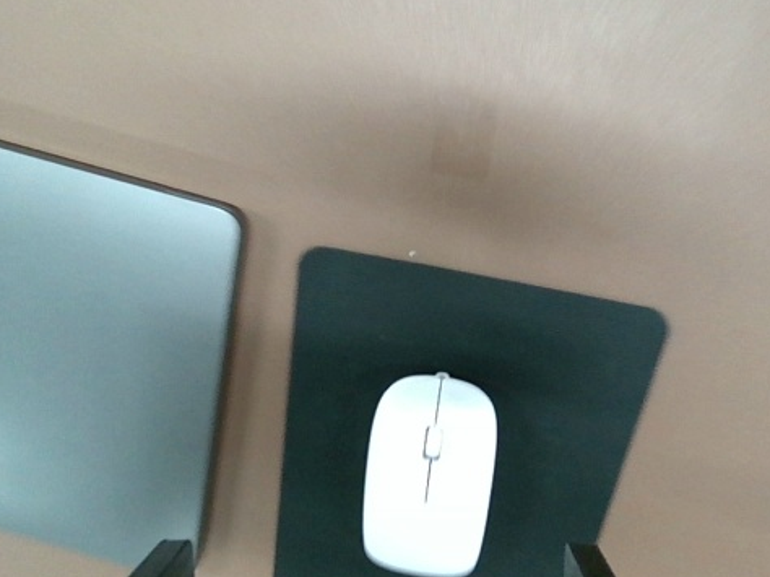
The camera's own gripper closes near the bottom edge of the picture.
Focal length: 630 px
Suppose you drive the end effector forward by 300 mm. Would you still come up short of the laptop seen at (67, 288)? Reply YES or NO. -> NO
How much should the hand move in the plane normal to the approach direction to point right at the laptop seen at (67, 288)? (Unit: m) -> Go 0.15 m left and 0.07 m up.
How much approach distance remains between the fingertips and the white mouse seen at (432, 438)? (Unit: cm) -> Roughly 13 cm.
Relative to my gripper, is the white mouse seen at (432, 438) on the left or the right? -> My answer: right.
